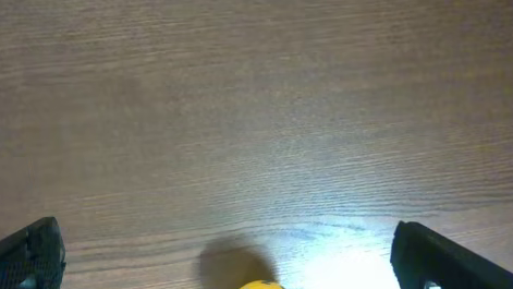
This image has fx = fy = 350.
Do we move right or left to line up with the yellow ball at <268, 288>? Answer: right
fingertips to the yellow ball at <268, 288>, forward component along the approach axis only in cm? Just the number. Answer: 13.1
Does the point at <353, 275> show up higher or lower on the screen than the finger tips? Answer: lower
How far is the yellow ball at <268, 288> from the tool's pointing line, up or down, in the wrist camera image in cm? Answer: 18.5 down
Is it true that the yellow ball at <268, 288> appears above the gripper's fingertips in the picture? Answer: no
